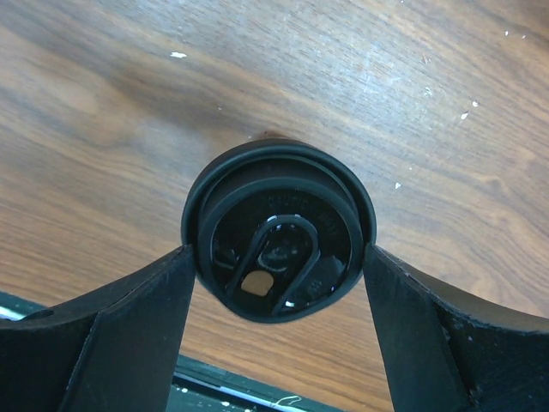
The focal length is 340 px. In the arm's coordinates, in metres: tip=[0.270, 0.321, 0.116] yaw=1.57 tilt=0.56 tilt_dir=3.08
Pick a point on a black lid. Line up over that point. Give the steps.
Black lid: at (279, 221)
Spot straight below the gripper: (278, 251)
Offset right in the picture ≈ 0.001 m
Offset up in the picture ≈ 0.015 m
Picture right, in the arm's axes = (cos(yaw), sin(yaw)) = (cos(1.57), sin(1.57)) = (0.001, 1.000)
Picture up, in the arm's axes = (-sin(yaw), cos(yaw)) = (-1.000, 0.001)
Move = offset right × picture right + offset up × picture up = 0.001 × (0.001, 1.000) + 0.015 × (-1.000, 0.001) = (-0.015, 0.001) m
New position = tip + move = (0.270, 0.321) + (-0.015, 0.001) = (0.255, 0.322) m
Distance to move = √((-0.015)² + 0.001²) = 0.015 m
Lined up already (within 0.02 m)? 0.015 < 0.02, so yes
